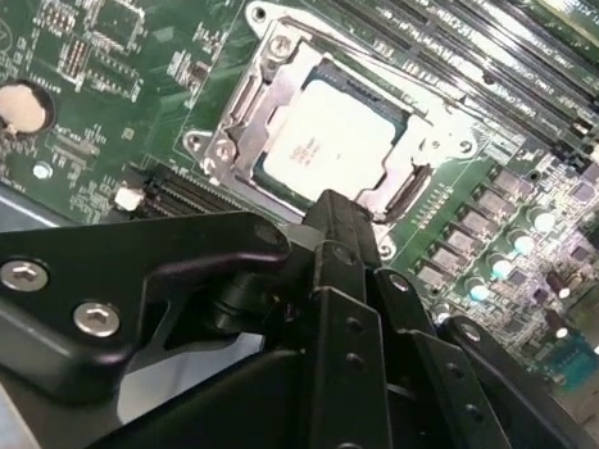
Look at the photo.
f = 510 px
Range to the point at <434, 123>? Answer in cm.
20.2 centimeters
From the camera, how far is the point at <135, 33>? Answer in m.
0.198 meters
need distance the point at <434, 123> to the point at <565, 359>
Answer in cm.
13.7 centimeters
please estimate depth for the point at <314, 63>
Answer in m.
0.191 meters
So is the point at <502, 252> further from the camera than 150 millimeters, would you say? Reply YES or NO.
YES
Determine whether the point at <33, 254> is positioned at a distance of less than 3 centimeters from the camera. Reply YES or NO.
NO
